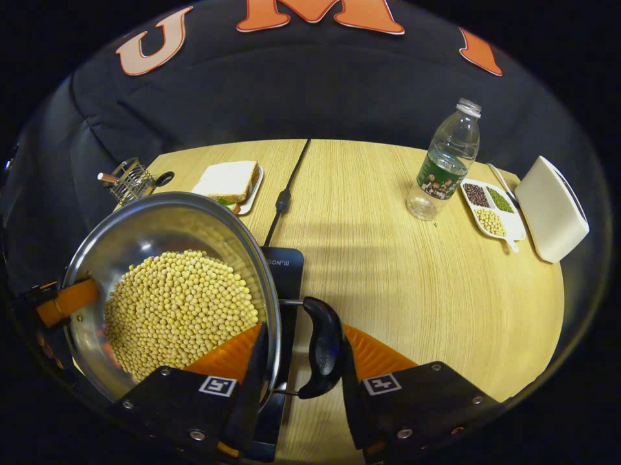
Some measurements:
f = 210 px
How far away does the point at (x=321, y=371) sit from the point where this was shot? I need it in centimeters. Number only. 9.6
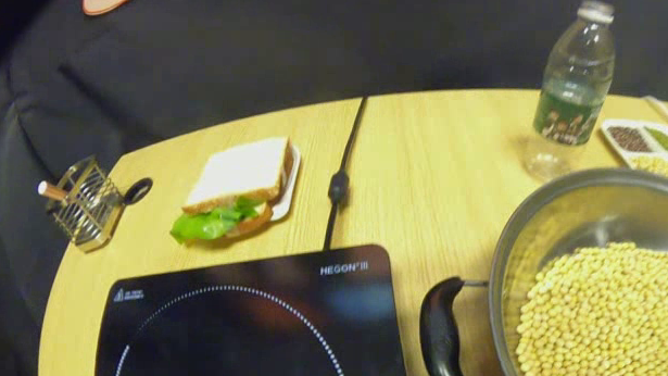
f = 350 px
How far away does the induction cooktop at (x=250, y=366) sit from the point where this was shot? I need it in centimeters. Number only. 18.5
